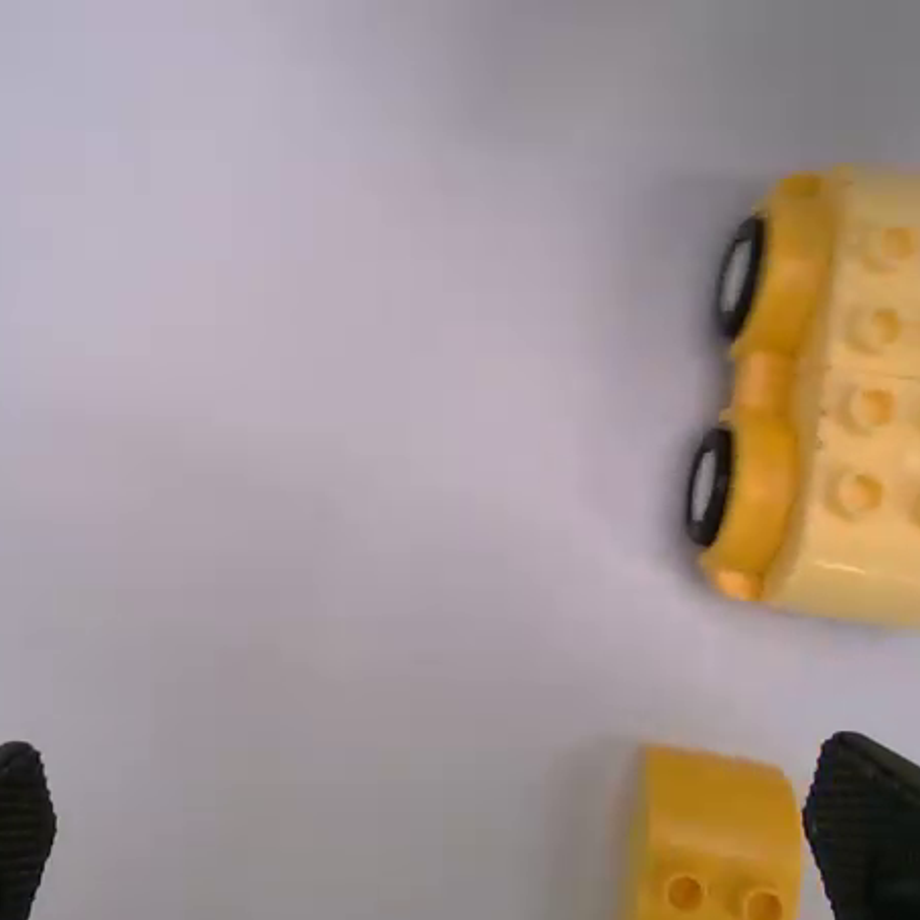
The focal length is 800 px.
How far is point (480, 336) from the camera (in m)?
0.197
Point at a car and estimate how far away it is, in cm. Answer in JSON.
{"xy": [888, 397], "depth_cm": 14.9}
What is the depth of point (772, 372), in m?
0.170
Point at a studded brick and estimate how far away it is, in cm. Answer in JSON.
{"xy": [713, 864], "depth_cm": 16.3}
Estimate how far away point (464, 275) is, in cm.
19.8
